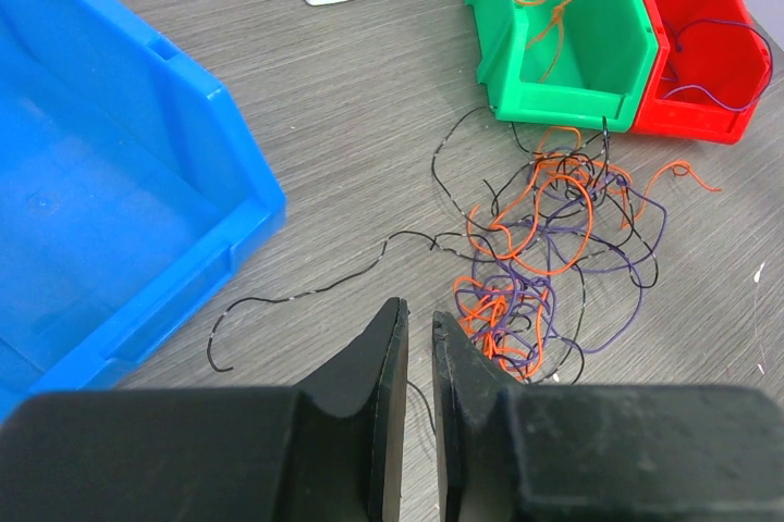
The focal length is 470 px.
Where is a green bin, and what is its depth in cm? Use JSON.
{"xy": [603, 26], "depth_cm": 40.6}
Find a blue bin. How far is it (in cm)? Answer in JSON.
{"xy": [125, 198], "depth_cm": 28.3}
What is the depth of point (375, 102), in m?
0.363
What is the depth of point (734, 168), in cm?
45.4
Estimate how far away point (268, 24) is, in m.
0.362
